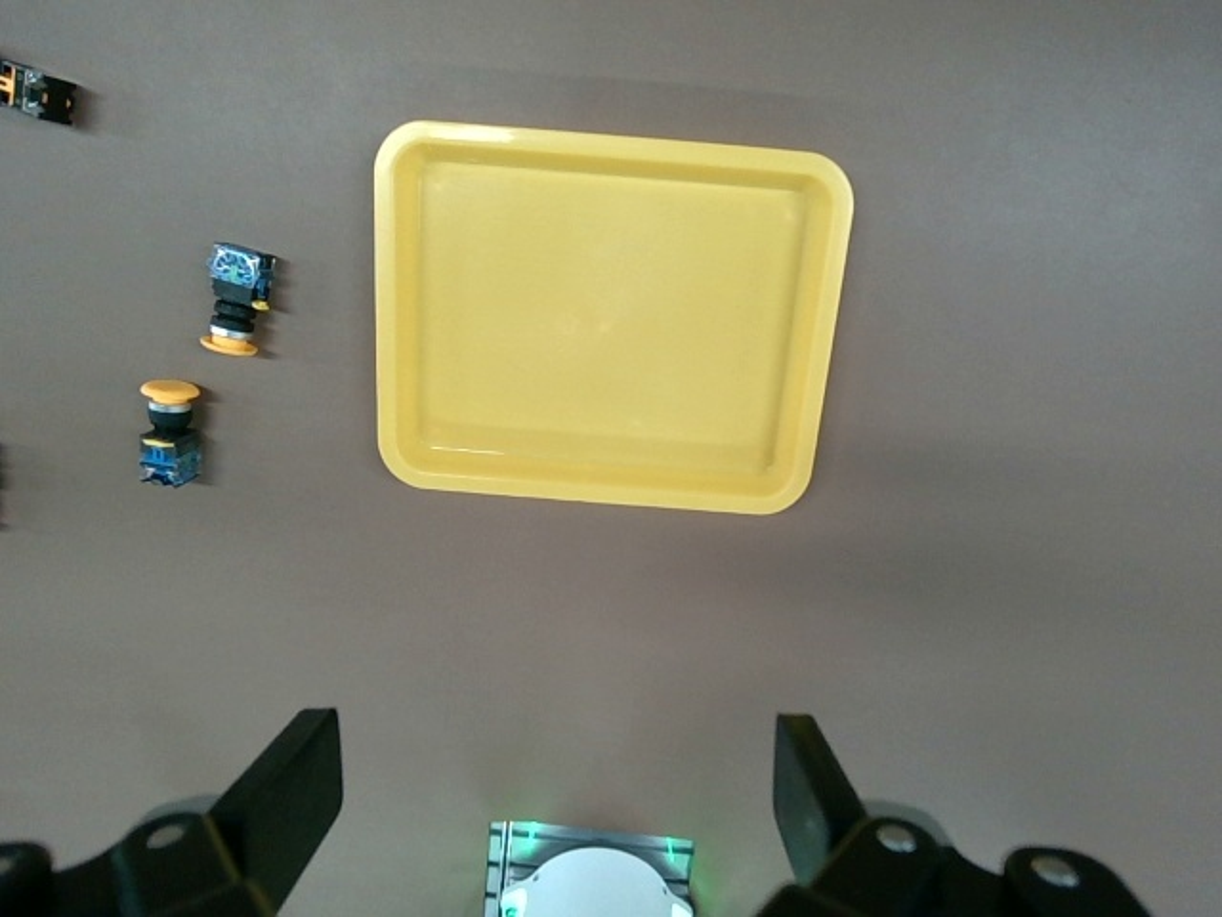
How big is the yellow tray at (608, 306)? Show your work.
Real span ≈ 33.2 cm
Edges: (376, 301), (831, 336)
Span in pixels = √((831 - 376)² + (336 - 301)²) = 456 px
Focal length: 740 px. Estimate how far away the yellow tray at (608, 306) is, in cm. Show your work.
Depth = focal length × real span / span in pixels = 740 × 33.2 / 456 = 53.9 cm
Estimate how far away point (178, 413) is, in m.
0.563
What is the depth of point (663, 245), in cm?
54.5
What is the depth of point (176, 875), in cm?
9.7
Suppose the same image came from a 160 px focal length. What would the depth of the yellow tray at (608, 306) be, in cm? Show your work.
Depth = focal length × real span / span in pixels = 160 × 33.2 / 456 = 11.6 cm
